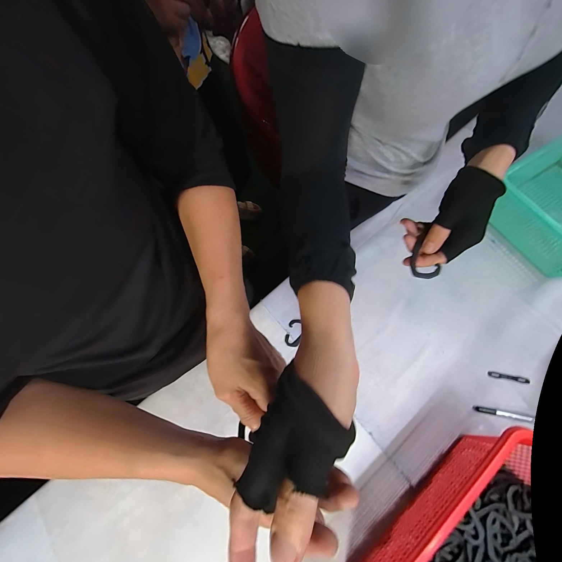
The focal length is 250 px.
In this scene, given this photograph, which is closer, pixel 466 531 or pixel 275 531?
pixel 275 531

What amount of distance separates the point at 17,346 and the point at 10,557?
0.492 meters

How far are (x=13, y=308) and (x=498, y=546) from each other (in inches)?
23.17

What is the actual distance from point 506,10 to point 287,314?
424 mm

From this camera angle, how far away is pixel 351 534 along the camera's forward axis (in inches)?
14.49

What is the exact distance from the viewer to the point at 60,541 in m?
0.377

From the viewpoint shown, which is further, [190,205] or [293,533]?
[190,205]

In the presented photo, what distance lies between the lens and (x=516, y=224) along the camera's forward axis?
474 millimetres

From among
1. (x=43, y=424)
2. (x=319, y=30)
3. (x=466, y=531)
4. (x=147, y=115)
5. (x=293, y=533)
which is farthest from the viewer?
(x=466, y=531)

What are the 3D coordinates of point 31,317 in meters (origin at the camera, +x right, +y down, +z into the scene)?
(-0.169, 0.025, 0.167)

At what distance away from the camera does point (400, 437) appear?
1.335ft

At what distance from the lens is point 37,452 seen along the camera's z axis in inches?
8.07

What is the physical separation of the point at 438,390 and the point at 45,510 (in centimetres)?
66.7

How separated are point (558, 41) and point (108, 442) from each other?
21.65 inches

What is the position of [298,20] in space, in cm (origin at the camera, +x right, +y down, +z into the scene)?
(1.2, -17.3, 16.4)

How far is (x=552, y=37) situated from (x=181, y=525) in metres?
0.729

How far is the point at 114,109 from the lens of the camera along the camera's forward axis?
0.476 ft

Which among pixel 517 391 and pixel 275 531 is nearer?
pixel 275 531

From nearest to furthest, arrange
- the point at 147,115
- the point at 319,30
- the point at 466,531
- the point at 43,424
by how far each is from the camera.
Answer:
1. the point at 319,30
2. the point at 147,115
3. the point at 43,424
4. the point at 466,531

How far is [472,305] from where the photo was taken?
0.463 meters

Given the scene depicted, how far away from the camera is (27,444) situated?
0.205 m

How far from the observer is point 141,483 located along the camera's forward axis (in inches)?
15.43

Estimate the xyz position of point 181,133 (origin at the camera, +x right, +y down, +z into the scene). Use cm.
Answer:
(-9.0, -13.3, 22.3)
